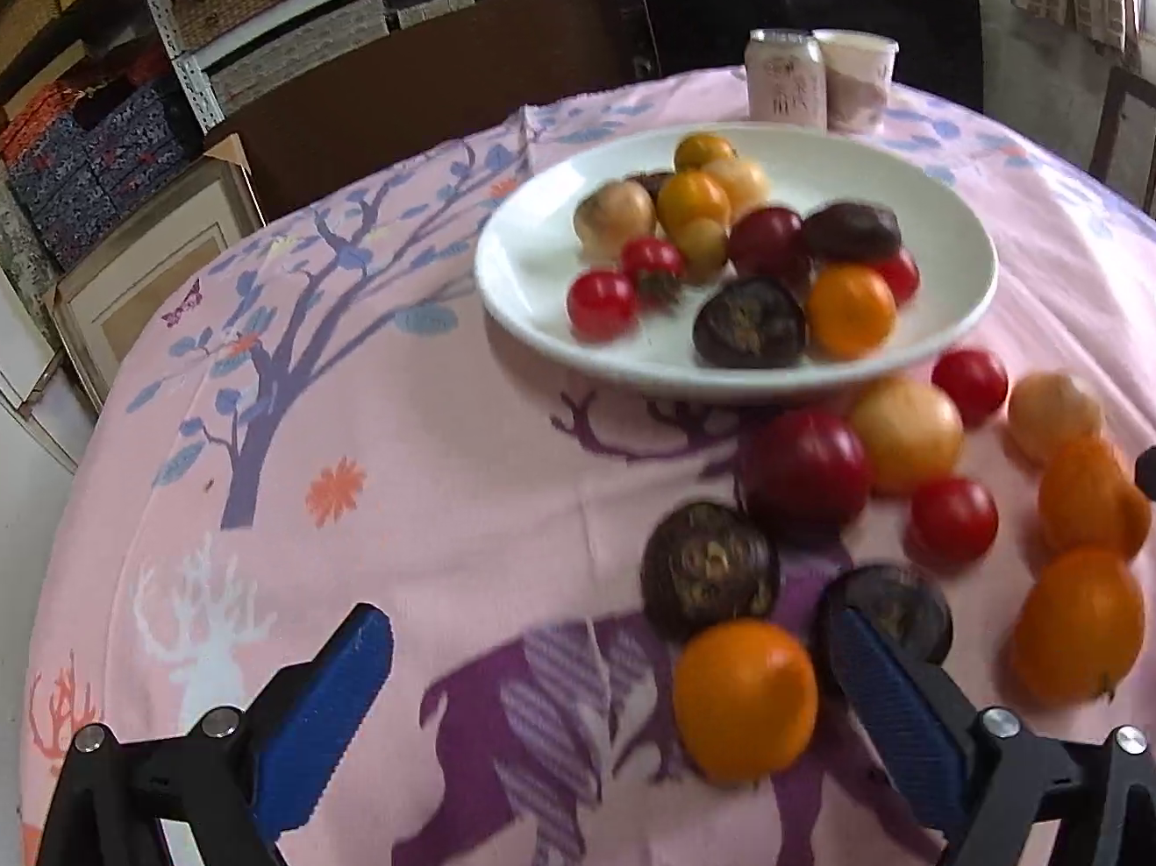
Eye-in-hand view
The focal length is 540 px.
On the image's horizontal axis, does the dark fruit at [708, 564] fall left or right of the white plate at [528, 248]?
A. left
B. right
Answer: B.
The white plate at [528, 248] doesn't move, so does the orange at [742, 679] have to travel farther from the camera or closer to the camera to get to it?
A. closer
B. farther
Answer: B.
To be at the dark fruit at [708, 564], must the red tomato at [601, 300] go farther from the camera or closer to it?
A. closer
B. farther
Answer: A.
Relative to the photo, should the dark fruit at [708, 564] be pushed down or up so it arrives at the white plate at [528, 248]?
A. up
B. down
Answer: A.
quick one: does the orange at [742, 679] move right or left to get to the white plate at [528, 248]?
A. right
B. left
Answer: B.
